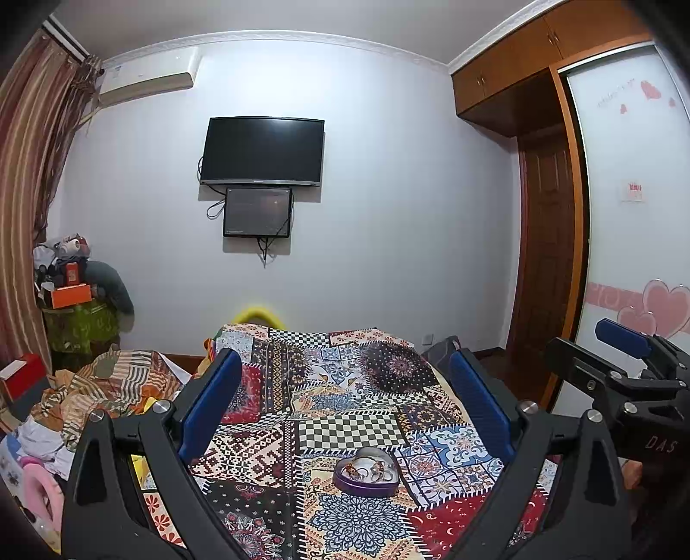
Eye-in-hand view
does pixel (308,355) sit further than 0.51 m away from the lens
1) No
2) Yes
2)

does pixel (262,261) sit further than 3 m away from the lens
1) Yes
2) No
2)

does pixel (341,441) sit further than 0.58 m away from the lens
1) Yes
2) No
2)

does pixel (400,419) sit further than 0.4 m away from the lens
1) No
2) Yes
2)

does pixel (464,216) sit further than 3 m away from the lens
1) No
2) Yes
1)

